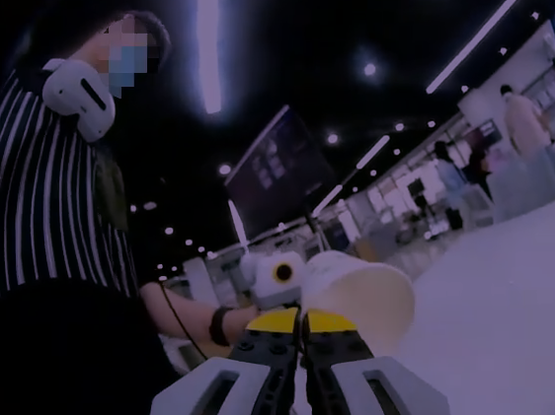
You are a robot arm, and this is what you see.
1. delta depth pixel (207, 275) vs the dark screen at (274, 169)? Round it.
4.8 m.
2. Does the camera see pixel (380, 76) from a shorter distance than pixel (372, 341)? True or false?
False.
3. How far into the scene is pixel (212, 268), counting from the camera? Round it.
5.9 m.
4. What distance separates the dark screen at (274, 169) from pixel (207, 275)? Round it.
5.6 m.
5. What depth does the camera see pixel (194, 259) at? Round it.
5.7 m.
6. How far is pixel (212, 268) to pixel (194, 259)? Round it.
0.6 m.
